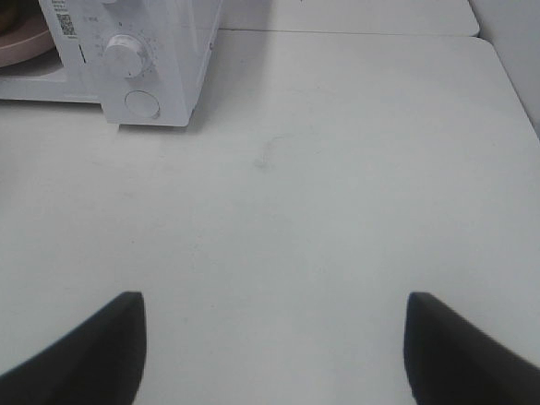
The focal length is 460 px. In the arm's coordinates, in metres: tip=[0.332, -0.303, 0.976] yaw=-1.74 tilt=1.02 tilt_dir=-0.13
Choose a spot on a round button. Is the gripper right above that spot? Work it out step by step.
Round button: at (142, 103)
Spot straight below the gripper: below the image
Gap right in the image ~ -0.151 m
Gap up in the image ~ 0.342 m
Image right, in the arm's axes = (cos(yaw), sin(yaw)) = (cos(-1.74), sin(-1.74)) = (-0.168, -0.986)
Image up, in the arm's axes = (-sin(yaw), cos(yaw)) = (0.986, -0.168)
Move = gap right * image right + gap up * image up = -0.151 * (-0.168, -0.986) + 0.342 * (0.986, -0.168) = (0.363, 0.091) m
Target = tip + move = (0.332, -0.303) + (0.363, 0.091) = (0.695, -0.212) m
Distance to move = sqrt(0.363**2 + 0.091**2) = 0.374 m
Lined up (within 0.02 m)? 0.374 >= 0.02, so no
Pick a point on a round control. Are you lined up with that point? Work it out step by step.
Round control: at (126, 53)
Spot straight below the gripper: below the image
Gap right in the image ~ -0.145 m
Gap up in the image ~ 0.330 m
Image right, in the arm's axes = (cos(yaw), sin(yaw)) = (cos(-1.74), sin(-1.74)) = (-0.168, -0.986)
Image up, in the arm's axes = (-sin(yaw), cos(yaw)) = (0.986, -0.168)
Move = gap right * image right + gap up * image up = -0.145 * (-0.168, -0.986) + 0.330 * (0.986, -0.168) = (0.350, 0.088) m
Target = tip + move = (0.332, -0.303) + (0.350, 0.088) = (0.682, -0.215) m
Distance to move = sqrt(0.350**2 + 0.088**2) = 0.361 m
Lined up (within 0.02 m)? 0.361 >= 0.02, so no
